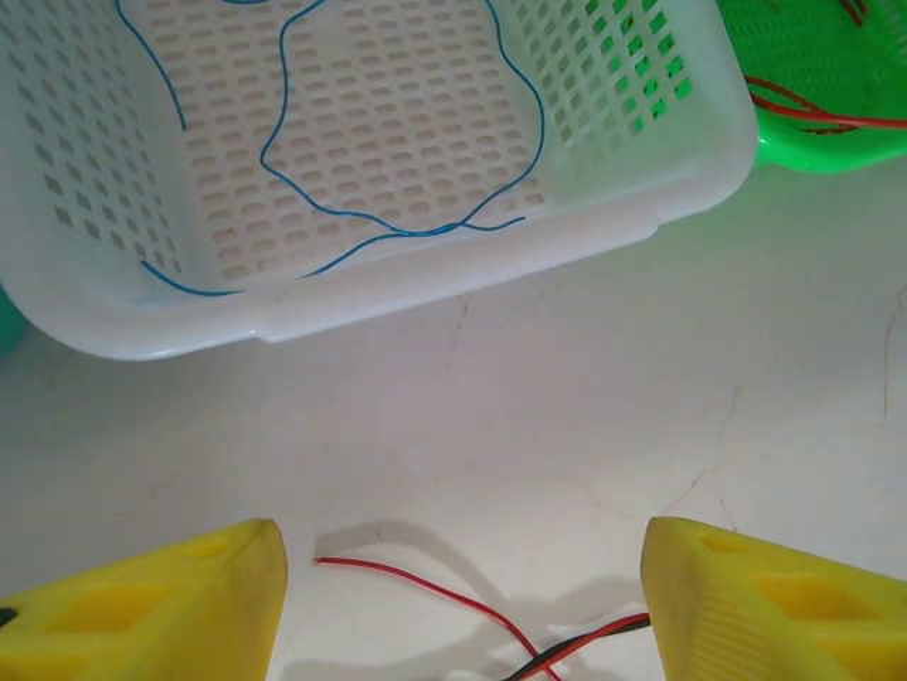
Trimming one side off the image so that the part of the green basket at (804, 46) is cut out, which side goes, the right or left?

Right

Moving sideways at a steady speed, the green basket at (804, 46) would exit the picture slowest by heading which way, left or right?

Left

